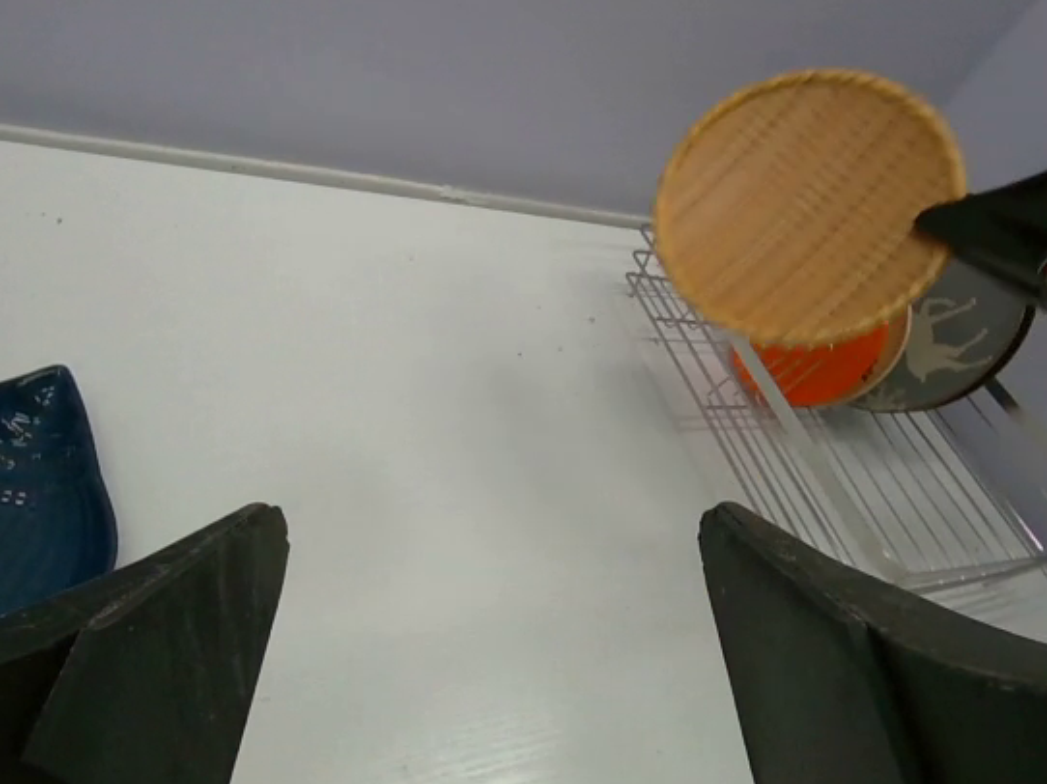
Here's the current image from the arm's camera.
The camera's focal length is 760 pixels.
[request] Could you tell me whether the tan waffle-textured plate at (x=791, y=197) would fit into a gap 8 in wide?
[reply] Yes
